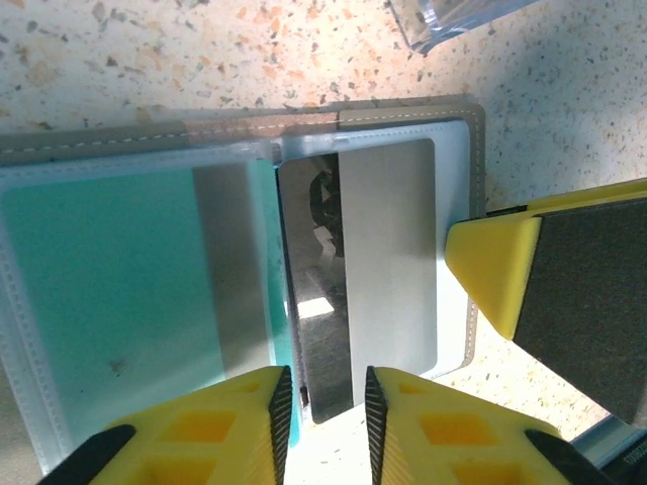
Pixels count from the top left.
Suppose the teal-green card at (102,293) and the dark card at (314,303) swapped positions. From the camera's view, which side of the dark card at (314,303) would the teal-green card at (102,293) sit on, left or right?
right
Suppose the camera faces due south. Is the teal-green card at (102,293) on the east or west side of the dark card at (314,303)?
east
